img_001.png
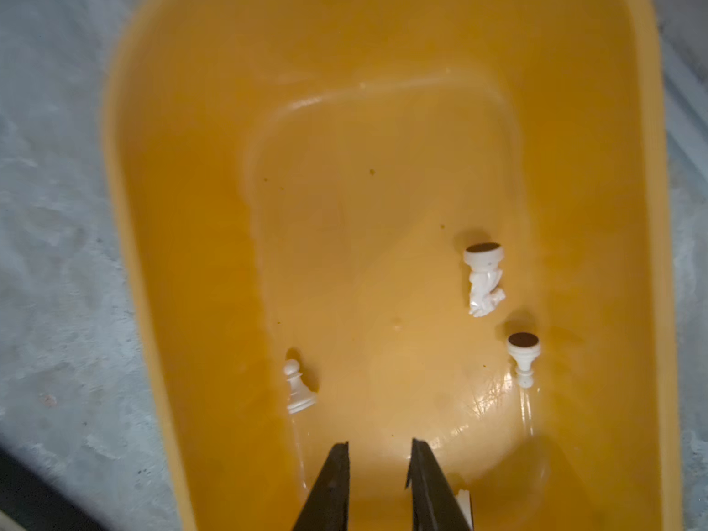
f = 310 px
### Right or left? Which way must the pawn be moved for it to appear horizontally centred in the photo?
Left.

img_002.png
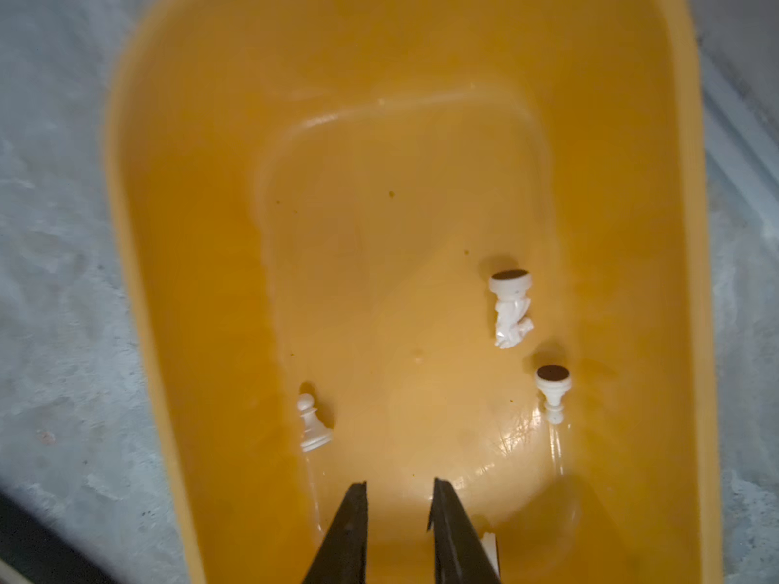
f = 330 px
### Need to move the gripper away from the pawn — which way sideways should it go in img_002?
Left.

